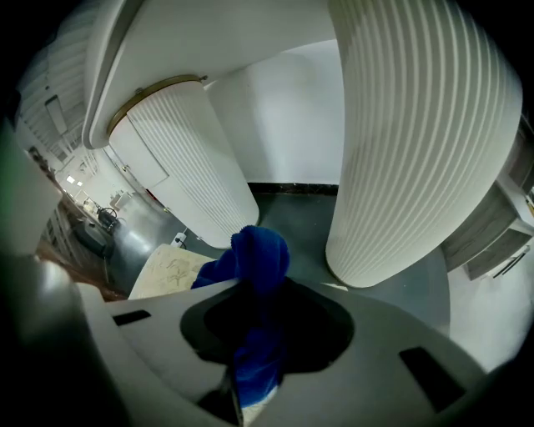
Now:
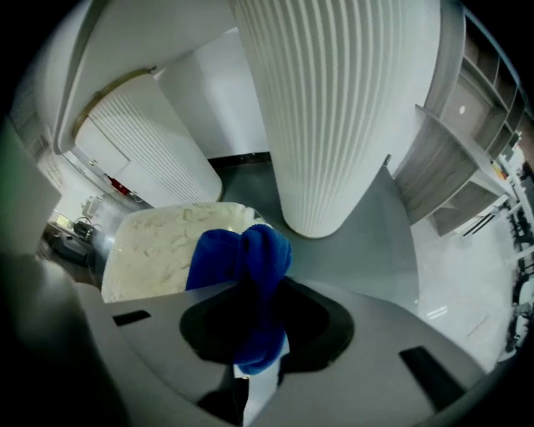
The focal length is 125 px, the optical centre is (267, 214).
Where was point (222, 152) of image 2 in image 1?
[263, 177]
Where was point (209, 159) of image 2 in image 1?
[249, 183]
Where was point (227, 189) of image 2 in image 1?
[263, 217]
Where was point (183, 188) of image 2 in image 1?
[222, 213]
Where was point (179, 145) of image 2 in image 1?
[226, 168]
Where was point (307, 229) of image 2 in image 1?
[351, 278]
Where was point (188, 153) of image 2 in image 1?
[233, 177]
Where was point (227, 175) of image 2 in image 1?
[265, 202]
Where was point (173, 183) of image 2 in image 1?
[213, 208]
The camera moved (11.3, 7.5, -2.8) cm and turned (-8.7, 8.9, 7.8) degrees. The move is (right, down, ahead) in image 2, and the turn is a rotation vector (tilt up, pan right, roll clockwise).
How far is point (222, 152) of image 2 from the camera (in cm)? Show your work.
In image 1: (263, 177)
Lens distortion: too large to triangulate
Estimated depth ≈ 79.0 cm
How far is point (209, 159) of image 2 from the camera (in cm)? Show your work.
In image 1: (249, 183)
Lens distortion: too large to triangulate
Estimated depth ≈ 85.5 cm
